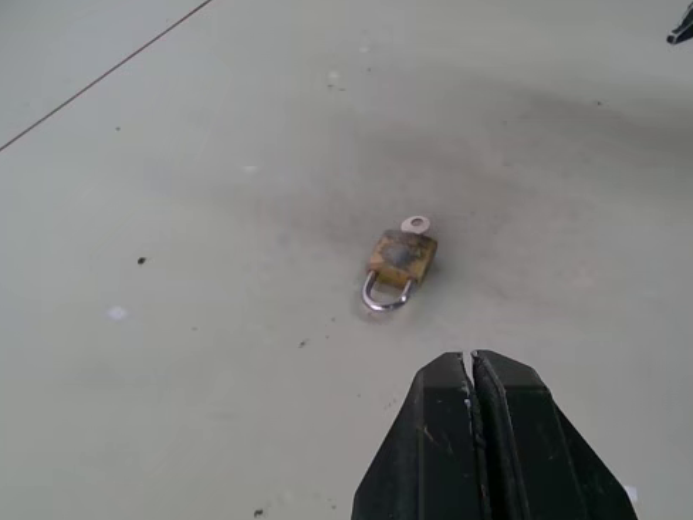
How wide does the hand have to open to take the brass padlock, in cm?
Around 2.3 centimetres, I'd say.
